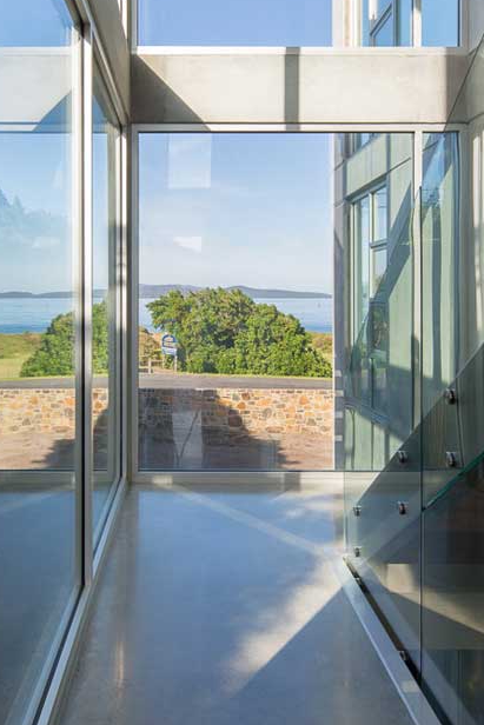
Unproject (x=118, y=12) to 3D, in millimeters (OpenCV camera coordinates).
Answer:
(-692, -1962, 4764)

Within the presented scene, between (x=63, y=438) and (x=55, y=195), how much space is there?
0.85 m

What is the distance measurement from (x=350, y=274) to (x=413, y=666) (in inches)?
136

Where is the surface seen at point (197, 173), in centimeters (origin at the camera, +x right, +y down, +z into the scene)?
(-32, -136, 617)

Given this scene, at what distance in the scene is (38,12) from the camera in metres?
2.60

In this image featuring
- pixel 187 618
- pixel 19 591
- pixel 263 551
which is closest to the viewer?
pixel 19 591

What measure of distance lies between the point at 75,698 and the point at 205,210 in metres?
3.97

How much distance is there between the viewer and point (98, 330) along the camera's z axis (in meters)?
4.55

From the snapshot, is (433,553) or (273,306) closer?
(433,553)

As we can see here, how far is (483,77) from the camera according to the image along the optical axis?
2.55m

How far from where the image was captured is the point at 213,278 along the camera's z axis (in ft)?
20.4

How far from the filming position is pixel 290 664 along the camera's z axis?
125 inches

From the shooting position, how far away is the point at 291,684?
119 inches

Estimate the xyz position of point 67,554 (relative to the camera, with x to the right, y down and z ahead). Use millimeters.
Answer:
(-652, 715, 3309)

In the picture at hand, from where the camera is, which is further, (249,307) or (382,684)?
(249,307)

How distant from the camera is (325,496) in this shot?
20.0ft

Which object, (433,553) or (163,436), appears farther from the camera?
(163,436)

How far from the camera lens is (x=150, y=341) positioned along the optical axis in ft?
20.5

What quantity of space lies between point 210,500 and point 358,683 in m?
2.85

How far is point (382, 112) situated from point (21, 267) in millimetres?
4199

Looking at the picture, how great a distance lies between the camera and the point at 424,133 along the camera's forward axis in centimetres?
599

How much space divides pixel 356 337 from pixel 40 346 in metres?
2.36

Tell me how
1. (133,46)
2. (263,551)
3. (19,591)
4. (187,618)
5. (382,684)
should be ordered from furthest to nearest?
(133,46) > (263,551) > (187,618) > (382,684) > (19,591)
